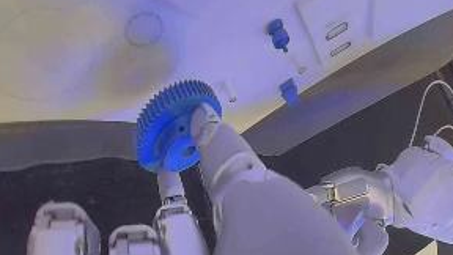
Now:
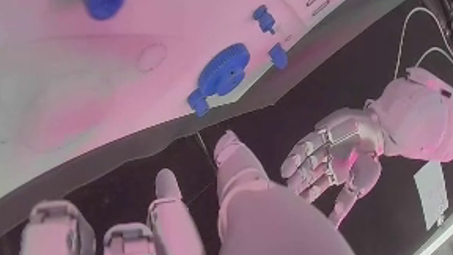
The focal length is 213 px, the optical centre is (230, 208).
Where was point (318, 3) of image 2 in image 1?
[338, 42]
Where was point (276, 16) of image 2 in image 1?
[291, 35]
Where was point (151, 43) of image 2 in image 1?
[145, 8]
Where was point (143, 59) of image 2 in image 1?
[134, 26]
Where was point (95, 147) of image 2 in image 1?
[71, 118]
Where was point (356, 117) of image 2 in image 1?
[367, 178]
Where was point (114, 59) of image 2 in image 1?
[99, 9]
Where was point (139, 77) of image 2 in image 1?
[127, 49]
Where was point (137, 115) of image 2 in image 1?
[123, 101]
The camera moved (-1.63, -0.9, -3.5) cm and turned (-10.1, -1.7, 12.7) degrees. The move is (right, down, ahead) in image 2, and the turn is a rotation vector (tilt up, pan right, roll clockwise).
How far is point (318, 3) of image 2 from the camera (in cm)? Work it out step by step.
Match in image 1: (338, 42)
Lens distortion: too large to triangulate
Estimated depth: about 18.5 cm
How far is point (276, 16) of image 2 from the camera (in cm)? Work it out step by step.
Match in image 1: (291, 35)
Lens distortion: too large to triangulate
Estimated depth: about 18.2 cm
